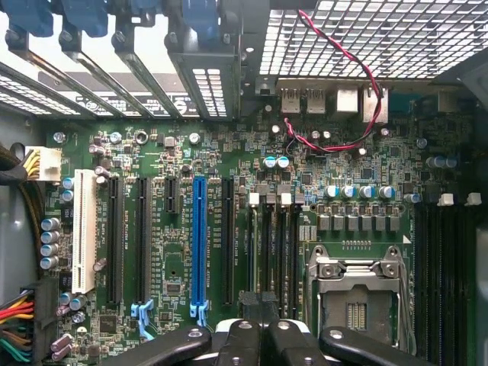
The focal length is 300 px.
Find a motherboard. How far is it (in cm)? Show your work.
Location: (207, 215)
Edges: (58, 238), (414, 226)
Size in pixels = sqrt((414 - 58)^2 + (238 - 226)^2) = 356 px
True size ≈ 26.6 cm
Depth = focal length * true size / size in pixels = 300 * 26.6 / 356 = 22.4 cm
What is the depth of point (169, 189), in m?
0.21
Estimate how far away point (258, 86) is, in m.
0.20
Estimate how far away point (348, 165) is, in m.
0.23
